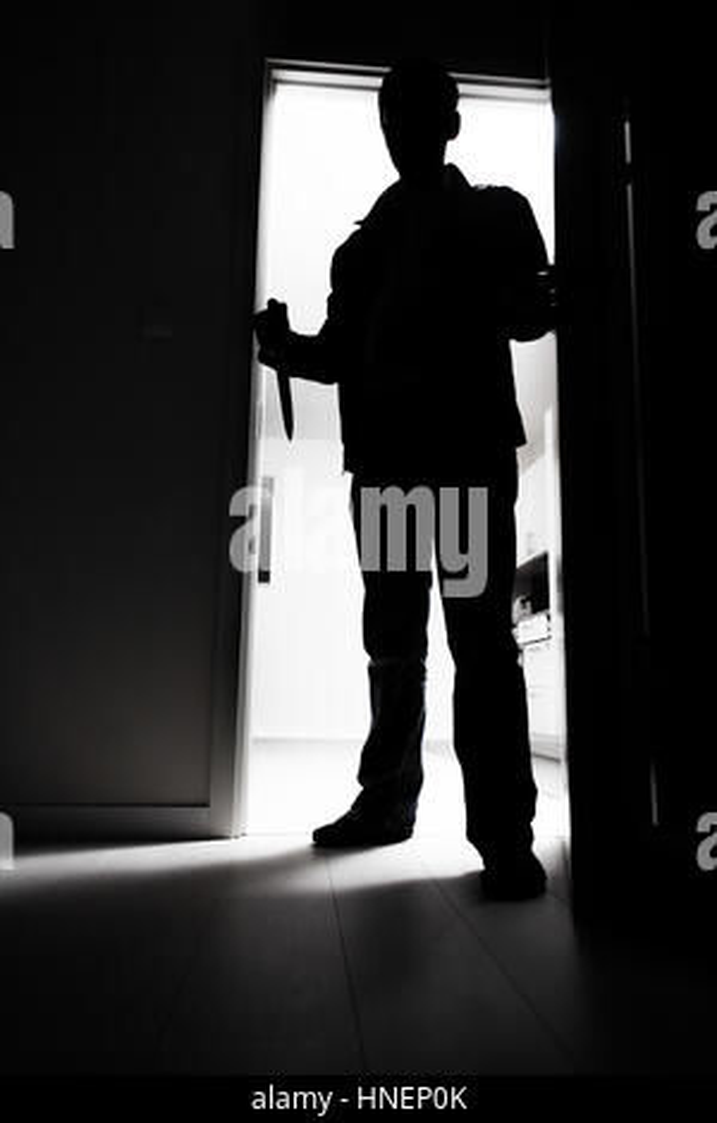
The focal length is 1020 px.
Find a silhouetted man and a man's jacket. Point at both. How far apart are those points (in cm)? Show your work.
Silhouetted man: pixel (436, 440), depth ≈ 213.5 cm
Man's jacket: pixel (431, 328), depth ≈ 214.8 cm
Offset in the image plane ≈ 23.8 cm
Depth offset = 214.8 − 213.5 = 1.3 cm
Straight-line distance = √(offset in the image plane² + depth offset²) = √(23.8² + 1.3²) = 23.8 cm
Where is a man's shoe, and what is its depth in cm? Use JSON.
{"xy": [359, 832], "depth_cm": 237.0}
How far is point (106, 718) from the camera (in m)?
2.634
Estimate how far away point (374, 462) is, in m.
2.280
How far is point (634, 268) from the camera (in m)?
1.889
